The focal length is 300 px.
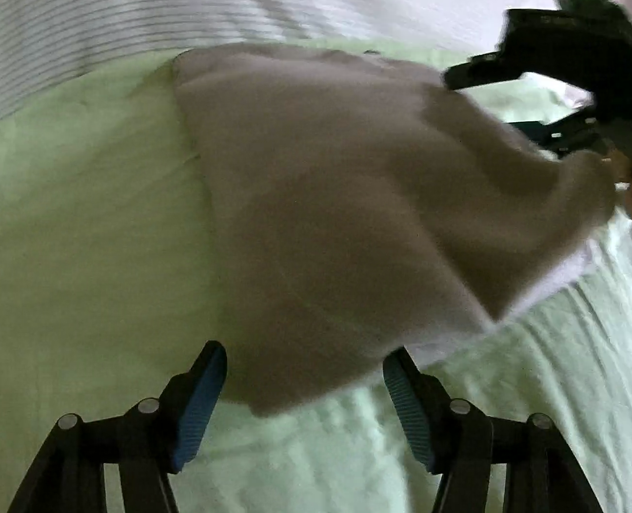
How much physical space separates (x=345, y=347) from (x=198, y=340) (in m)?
0.059

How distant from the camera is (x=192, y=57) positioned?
0.694 ft

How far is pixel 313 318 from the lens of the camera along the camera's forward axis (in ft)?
0.362

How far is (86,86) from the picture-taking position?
7.52 inches

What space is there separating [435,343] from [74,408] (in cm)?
15.4

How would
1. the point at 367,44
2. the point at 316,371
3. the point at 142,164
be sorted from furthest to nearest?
the point at 367,44
the point at 142,164
the point at 316,371

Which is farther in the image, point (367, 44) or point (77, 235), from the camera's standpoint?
point (367, 44)

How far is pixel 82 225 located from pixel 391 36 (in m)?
0.424

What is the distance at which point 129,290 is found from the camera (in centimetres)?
12.1

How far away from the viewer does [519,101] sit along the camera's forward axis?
378 mm

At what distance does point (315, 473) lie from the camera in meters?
0.094

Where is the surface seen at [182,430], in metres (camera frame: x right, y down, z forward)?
(-0.034, 0.045, 0.063)

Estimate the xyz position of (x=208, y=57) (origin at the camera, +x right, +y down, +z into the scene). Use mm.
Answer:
(-91, -174, 210)

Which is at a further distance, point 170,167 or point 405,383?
point 170,167

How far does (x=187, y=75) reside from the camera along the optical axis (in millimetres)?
204

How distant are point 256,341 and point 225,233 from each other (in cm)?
5.4

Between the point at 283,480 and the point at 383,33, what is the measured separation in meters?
0.471

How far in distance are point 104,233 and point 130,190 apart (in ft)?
0.108

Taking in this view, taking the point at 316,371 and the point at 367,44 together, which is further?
the point at 367,44

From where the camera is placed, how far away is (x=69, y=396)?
0.088 metres

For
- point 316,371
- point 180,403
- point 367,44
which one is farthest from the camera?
point 367,44

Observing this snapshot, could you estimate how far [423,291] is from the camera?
0.352 feet

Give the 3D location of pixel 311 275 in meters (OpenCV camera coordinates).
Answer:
(-0.002, 0.008, 0.117)
